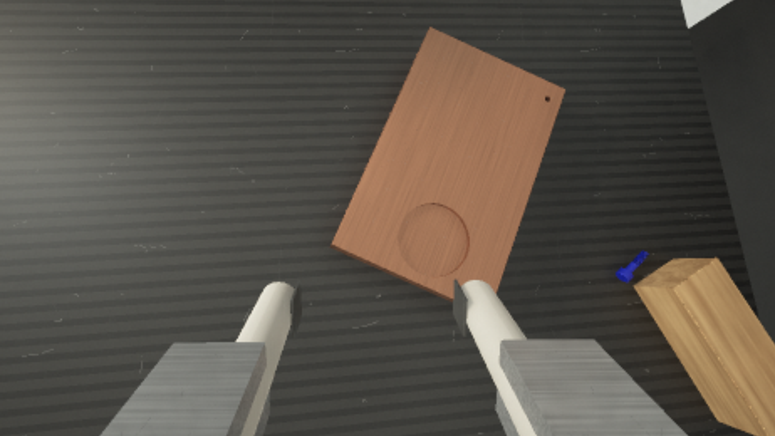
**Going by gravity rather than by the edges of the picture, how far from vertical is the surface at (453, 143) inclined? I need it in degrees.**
90

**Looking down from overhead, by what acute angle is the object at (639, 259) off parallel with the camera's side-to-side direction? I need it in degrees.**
41

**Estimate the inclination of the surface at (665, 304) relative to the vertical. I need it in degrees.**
0

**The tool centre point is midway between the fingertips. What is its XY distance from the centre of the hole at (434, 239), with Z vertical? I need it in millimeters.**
70

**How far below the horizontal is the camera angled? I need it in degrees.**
78

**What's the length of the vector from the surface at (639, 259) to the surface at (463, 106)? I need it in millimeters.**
205

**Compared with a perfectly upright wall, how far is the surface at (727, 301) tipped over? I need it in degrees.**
90

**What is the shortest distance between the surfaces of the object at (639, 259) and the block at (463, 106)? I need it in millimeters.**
110

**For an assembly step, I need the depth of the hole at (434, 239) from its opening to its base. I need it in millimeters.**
5

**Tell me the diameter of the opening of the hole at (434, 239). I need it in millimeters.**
54

